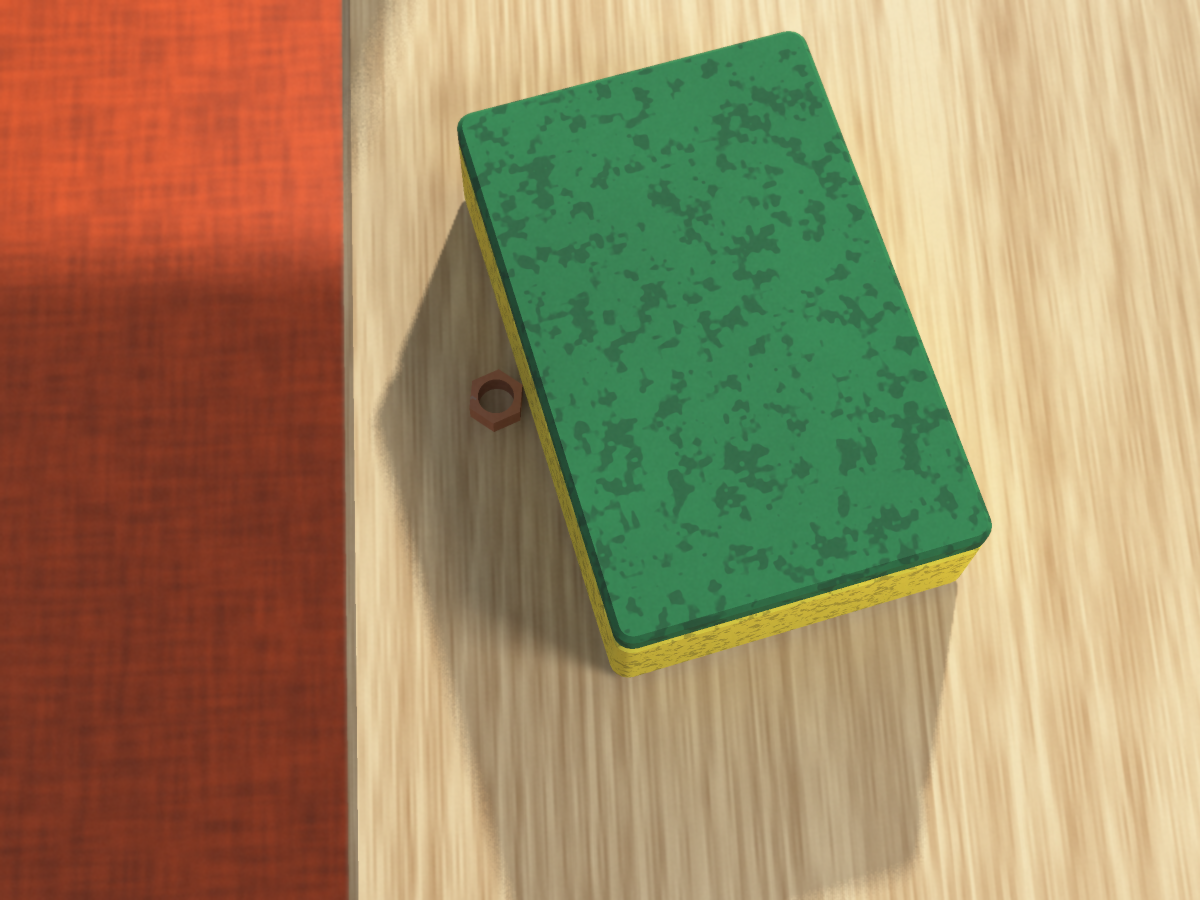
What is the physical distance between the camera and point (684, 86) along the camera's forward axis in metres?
0.363

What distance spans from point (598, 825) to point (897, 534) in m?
0.075

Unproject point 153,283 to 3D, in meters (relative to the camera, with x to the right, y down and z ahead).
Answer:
(-0.262, -0.098, 1.135)

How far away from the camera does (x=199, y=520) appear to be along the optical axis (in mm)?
1088

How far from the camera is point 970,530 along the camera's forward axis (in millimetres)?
335

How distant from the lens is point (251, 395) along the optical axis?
3.651 feet

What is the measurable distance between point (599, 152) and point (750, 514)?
0.245ft

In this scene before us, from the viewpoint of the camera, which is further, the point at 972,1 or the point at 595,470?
the point at 972,1

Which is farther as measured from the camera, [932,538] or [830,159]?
[830,159]

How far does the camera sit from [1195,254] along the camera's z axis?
15.19 inches

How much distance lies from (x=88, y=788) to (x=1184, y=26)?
2.609 feet

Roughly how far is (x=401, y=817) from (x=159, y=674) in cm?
74.3

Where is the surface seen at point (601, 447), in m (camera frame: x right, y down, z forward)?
(0.000, 0.000, 0.339)

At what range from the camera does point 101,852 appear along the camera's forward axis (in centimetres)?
102.6

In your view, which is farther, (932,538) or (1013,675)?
(1013,675)

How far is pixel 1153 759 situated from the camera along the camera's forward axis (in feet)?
1.155

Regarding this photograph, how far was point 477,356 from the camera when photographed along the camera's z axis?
1.233 feet
